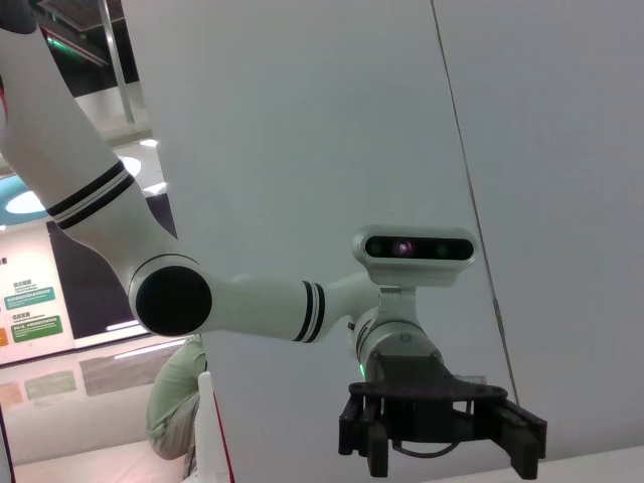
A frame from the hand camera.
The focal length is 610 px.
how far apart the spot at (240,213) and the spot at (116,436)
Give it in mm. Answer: 2559 millimetres
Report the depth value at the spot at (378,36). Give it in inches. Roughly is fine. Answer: 29 inches
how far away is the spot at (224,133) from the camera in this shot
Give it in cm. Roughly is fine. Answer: 77 centimetres
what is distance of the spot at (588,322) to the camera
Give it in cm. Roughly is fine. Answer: 73 centimetres
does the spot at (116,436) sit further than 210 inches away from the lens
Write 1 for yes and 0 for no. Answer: 0
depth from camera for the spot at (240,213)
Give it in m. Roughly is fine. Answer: 0.77 metres
